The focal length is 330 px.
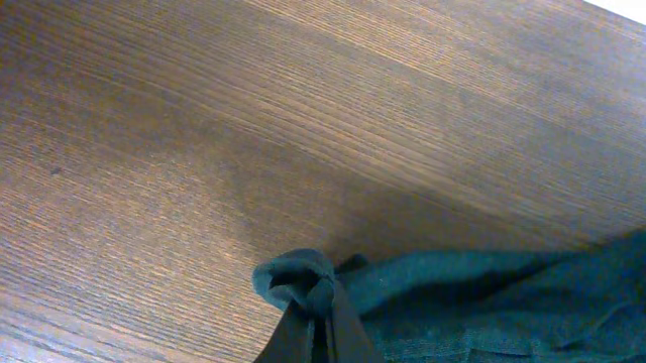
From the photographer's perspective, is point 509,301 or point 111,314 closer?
point 111,314

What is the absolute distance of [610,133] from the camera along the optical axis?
0.909 ft

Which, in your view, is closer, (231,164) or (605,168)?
(231,164)

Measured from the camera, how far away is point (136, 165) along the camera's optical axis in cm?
21.7

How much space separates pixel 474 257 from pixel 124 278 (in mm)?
228

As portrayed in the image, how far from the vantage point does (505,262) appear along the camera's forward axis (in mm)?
230

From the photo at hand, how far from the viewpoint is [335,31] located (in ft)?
0.874

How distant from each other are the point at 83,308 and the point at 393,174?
0.214 meters

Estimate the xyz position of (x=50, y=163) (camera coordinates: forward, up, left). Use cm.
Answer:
(20.9, 1.2, 17.6)

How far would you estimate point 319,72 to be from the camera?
0.254 m

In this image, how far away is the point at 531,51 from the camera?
289 millimetres

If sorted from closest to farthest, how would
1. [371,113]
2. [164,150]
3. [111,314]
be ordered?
[111,314], [164,150], [371,113]

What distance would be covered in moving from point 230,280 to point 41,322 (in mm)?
106

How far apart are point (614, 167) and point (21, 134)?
44.2 cm

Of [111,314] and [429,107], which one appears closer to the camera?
[111,314]

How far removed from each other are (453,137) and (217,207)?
0.601ft

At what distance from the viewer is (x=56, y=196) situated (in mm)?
205

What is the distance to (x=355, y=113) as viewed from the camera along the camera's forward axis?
9.81 inches

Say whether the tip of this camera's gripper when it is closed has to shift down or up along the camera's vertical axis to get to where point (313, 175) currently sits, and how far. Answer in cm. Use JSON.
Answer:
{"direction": "up", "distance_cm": 3.8}

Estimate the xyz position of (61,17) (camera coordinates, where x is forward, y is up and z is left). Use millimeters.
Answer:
(237, 121, 192)

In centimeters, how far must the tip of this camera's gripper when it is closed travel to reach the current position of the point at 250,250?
12.6

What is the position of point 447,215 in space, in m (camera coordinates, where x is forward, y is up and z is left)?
(0.237, -0.024, -0.090)

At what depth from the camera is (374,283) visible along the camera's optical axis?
0.694ft

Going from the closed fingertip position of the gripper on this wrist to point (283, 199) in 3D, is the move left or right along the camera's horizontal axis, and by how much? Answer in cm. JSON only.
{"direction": "left", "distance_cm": 2.7}

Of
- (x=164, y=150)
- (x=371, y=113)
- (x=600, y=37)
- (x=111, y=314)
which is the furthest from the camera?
(x=600, y=37)

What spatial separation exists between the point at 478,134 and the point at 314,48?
14.7 cm

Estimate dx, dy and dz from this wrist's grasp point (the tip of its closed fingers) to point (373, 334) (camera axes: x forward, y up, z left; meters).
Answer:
(0.112, -0.063, -0.033)
